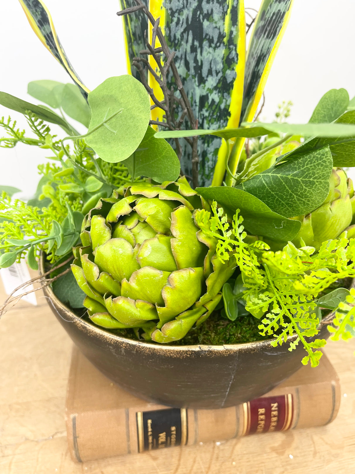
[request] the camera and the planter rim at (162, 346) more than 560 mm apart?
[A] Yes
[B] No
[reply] B
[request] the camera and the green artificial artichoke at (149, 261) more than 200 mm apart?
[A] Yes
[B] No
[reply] A
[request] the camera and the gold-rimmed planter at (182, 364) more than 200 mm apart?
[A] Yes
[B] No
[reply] A
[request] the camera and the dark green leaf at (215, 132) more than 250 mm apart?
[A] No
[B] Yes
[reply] B
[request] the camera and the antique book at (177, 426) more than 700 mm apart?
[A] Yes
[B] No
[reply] B
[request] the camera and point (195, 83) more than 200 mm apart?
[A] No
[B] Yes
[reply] B
